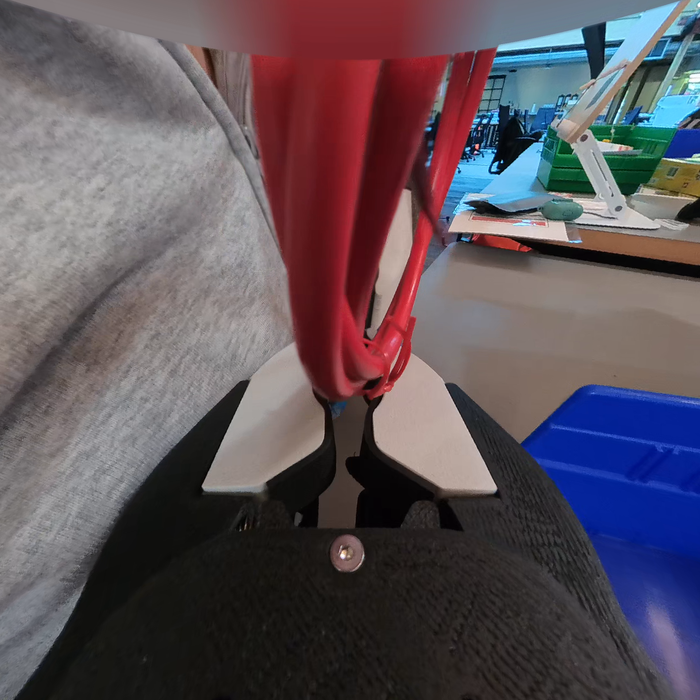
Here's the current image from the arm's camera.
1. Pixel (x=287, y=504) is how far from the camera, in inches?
2.7 inches
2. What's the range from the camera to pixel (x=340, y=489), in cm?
20.0 centimeters
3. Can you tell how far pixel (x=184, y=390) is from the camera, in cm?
12.3 centimeters
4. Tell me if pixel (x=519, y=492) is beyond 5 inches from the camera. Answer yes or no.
no
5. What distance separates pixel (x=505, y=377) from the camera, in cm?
28.3 centimeters
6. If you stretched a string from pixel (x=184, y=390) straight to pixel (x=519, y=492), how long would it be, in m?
0.122 meters
